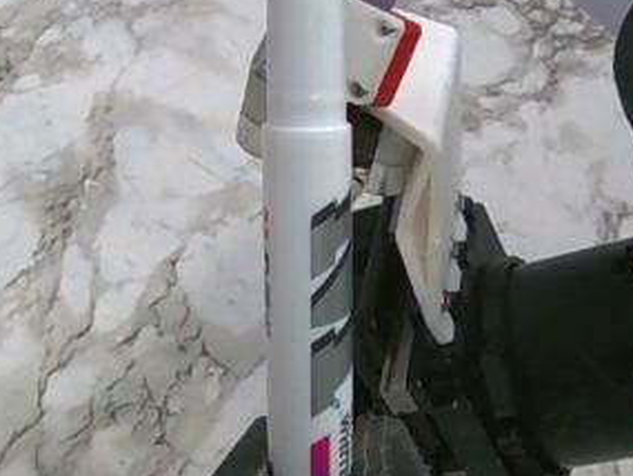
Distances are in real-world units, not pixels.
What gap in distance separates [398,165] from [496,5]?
0.432 m

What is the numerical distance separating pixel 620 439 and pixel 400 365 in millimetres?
60

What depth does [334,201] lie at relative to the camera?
0.107 metres

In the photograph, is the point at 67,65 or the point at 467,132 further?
the point at 467,132

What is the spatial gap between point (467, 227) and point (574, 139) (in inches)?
13.05

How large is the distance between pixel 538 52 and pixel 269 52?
0.524m

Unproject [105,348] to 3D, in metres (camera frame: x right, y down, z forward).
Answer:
(-0.074, 0.039, 0.342)

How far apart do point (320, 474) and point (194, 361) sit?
0.250 metres

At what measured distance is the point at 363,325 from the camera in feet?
0.760

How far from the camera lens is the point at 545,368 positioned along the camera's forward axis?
23.2cm

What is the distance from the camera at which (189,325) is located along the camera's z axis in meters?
0.363

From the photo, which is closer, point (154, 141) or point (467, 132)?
point (154, 141)

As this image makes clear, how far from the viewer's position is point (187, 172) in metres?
0.408

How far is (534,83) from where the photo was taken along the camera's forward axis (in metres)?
0.579

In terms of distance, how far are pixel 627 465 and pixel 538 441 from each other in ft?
0.708

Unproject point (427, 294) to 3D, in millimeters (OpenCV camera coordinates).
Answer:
(26, 13, 222)

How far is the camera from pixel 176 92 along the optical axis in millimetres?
433

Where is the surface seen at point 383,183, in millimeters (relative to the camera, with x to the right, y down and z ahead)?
(15, -12, 213)

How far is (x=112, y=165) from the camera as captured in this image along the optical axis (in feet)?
1.285

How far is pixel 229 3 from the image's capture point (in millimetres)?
486
